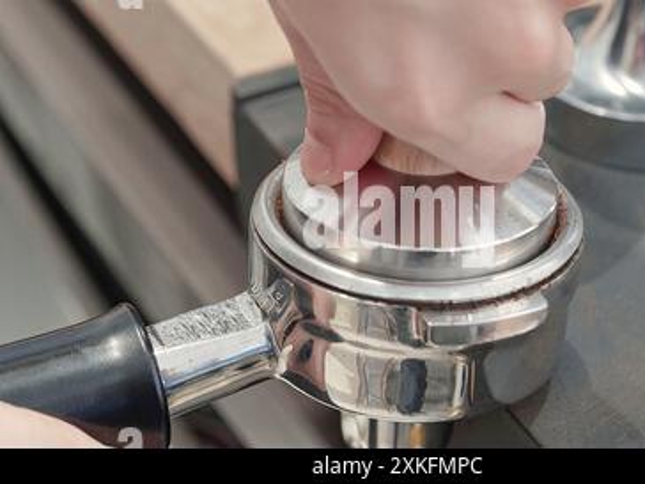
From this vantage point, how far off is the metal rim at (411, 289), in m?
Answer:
0.365 m
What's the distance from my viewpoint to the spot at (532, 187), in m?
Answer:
0.383 m
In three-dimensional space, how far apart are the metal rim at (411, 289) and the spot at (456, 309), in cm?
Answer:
1.0 cm
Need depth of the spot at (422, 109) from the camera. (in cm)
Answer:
32.8 cm
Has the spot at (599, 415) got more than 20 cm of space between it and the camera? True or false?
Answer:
true
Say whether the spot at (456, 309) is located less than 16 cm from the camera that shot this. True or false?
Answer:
false
